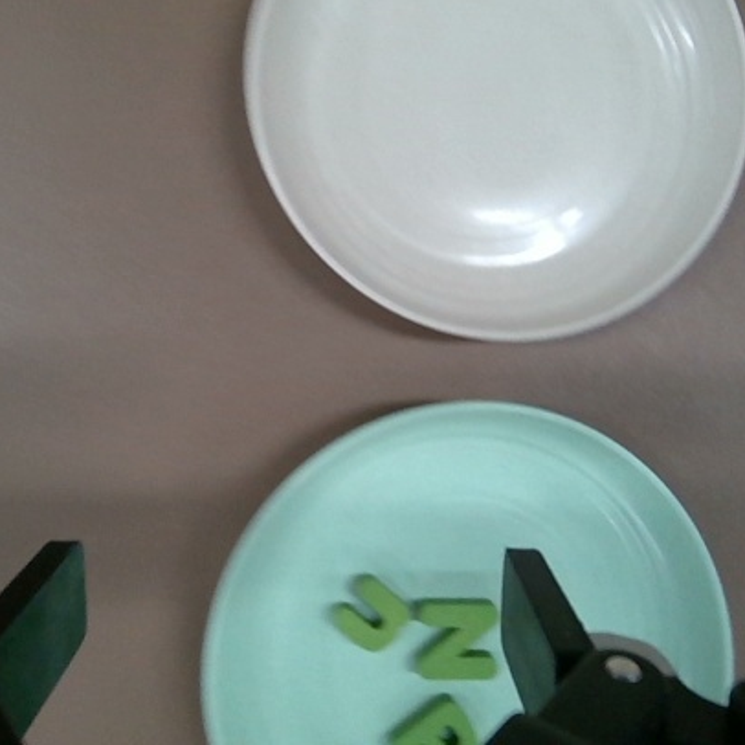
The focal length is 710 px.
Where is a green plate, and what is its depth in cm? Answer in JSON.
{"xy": [417, 501], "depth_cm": 27.9}
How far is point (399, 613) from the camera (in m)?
0.273
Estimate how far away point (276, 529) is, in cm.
26.4
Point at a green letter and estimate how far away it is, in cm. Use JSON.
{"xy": [450, 657], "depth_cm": 27.4}
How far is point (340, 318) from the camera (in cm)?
28.6
